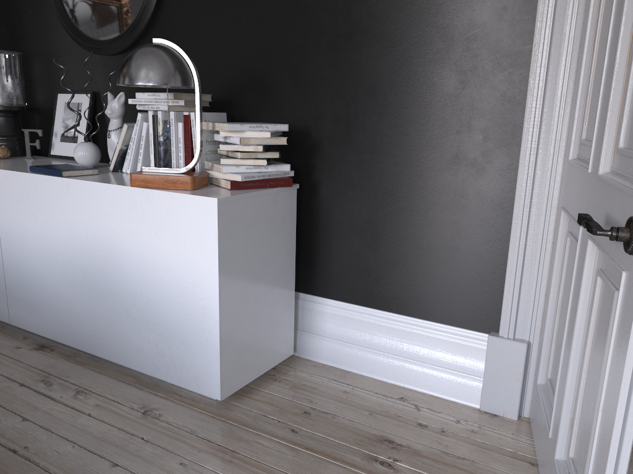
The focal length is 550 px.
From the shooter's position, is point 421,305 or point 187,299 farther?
point 421,305

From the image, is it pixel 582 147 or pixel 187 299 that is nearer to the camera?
pixel 582 147

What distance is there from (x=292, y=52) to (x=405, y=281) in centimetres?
116

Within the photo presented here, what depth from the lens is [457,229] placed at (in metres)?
2.27

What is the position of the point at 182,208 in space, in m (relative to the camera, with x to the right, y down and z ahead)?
(-0.52, -0.15, 2.14)

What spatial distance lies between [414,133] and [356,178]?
33 centimetres

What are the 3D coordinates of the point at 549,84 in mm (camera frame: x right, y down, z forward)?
(841, -590, 1981)

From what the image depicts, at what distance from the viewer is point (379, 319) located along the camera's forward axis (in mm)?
2521

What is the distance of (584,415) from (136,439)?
5.01ft

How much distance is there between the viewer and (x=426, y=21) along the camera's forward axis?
2.17m

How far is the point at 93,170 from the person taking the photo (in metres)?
2.62

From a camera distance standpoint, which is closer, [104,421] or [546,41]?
[546,41]

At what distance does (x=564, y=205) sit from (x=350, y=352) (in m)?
1.18

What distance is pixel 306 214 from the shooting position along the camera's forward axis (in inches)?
104

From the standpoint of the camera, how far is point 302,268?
271 centimetres

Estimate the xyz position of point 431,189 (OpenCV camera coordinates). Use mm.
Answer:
(480, -246, 2294)

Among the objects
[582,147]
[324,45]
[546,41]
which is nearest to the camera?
[582,147]

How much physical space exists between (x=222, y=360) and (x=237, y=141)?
0.89 metres

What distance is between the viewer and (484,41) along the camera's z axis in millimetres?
2075

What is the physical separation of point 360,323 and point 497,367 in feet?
2.11

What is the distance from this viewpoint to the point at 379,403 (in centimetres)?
235

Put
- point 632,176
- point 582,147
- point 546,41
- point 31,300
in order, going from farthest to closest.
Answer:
point 31,300 > point 546,41 > point 582,147 > point 632,176

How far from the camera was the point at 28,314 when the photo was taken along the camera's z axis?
9.35ft
